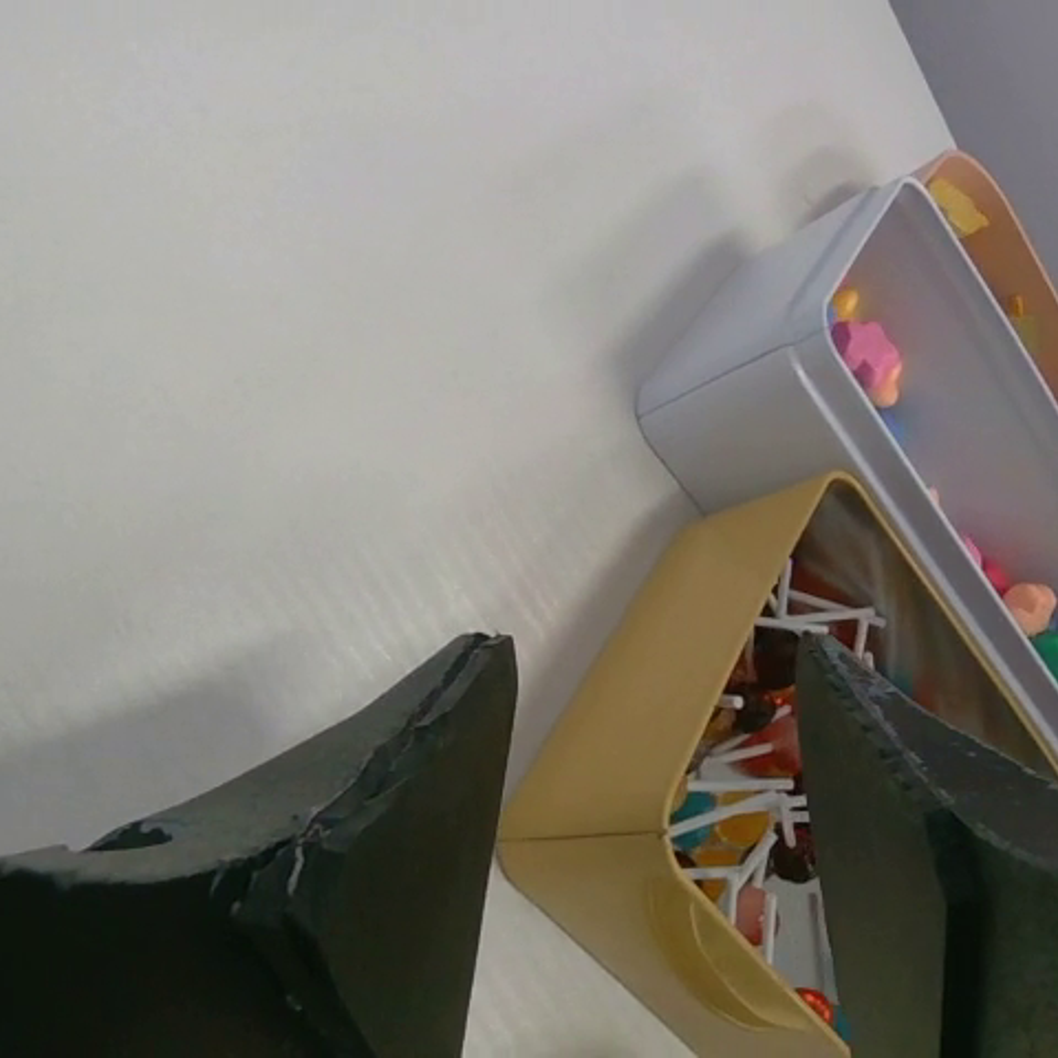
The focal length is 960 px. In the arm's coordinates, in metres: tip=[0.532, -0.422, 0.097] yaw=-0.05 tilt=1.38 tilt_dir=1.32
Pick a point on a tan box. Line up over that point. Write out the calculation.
Tan box: pixel (587, 854)
Spot straight below the gripper: (422, 723)
Offset right in the image ≈ 0.021 m
Offset up in the image ≈ -0.025 m
Image right, in the arm's axes = (cos(yaw), sin(yaw)) = (cos(-0.05), sin(-0.05)) = (0.999, -0.050)
Image up, in the arm's axes = (-sin(yaw), cos(yaw)) = (0.050, 0.999)
Move = offset right × image right + offset up × image up = 0.021 × (0.999, -0.050) + (-0.025) × (0.050, 0.999) = (0.020, -0.026) m
Target = tip + move = (0.532, -0.422) + (0.020, -0.026) = (0.552, -0.448) m
Distance to move = √(0.020² + (-0.026)²) = 0.033 m
Lined up already (within 0.02 m)? 0.033 ≥ 0.02, so no
